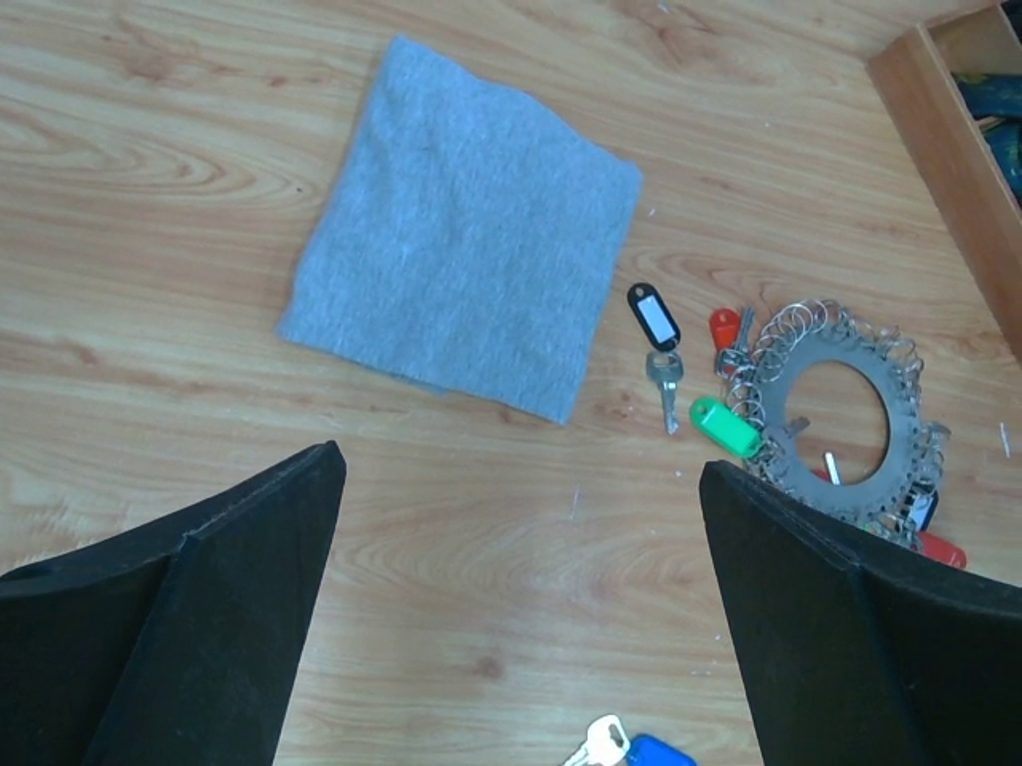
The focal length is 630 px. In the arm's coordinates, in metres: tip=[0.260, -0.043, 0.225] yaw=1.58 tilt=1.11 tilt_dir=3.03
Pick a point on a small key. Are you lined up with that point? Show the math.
Small key: at (665, 367)
Going straight down, the gripper lands at: (427, 500)
Error right in the picture ≈ 0.146 m
Error up in the picture ≈ 0.089 m
Picture right, in the arm's axes = (cos(yaw), sin(yaw)) = (cos(1.58), sin(1.58)) = (-0.009, 1.000)
Picture up, in the arm's axes = (-sin(yaw), cos(yaw)) = (-1.000, -0.009)
Move = error right · picture right + error up · picture up = 0.146 · (-0.009, 1.000) + 0.089 · (-1.000, -0.009) = (-0.090, 0.145) m
Goal = tip + move = (0.260, -0.043) + (-0.090, 0.145) = (0.170, 0.102) m
Length of the move = √((-0.090)² + 0.145²) = 0.171 m
Lined up (within 0.02 m)? 0.171 ≥ 0.02, so no
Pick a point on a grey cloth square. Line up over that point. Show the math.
Grey cloth square: at (455, 270)
Going straight down, the gripper lands at: (427, 500)
Error right in the picture ≈ 0.005 m
Error up in the picture ≈ 0.123 m
Picture right, in the arm's axes = (cos(yaw), sin(yaw)) = (cos(1.58), sin(1.58)) = (-0.009, 1.000)
Picture up, in the arm's axes = (-sin(yaw), cos(yaw)) = (-1.000, -0.009)
Move = error right · picture right + error up · picture up = 0.005 · (-0.009, 1.000) + 0.123 · (-1.000, -0.009) = (-0.123, 0.004) m
Goal = tip + move = (0.260, -0.043) + (-0.123, 0.004) = (0.137, -0.039) m
Length of the move = √((-0.123)² + 0.004²) = 0.123 m
Already lined up (within 0.02 m)? 0.123 ≥ 0.02, so no
